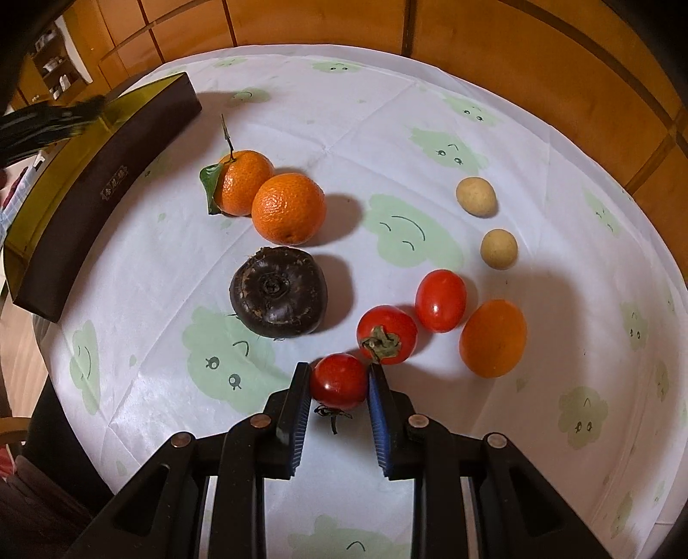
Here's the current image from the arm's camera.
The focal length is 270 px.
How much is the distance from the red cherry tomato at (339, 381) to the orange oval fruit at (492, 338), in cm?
Close to 7.1 cm.

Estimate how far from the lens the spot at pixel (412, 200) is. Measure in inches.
The depth is 6.2 in.

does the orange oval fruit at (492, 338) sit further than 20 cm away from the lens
No

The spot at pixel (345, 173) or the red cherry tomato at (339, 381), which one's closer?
The red cherry tomato at (339, 381) is closest.

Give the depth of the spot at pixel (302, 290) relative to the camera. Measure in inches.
About 4.5 in.

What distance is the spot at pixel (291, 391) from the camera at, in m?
I'd estimate 0.096 m.

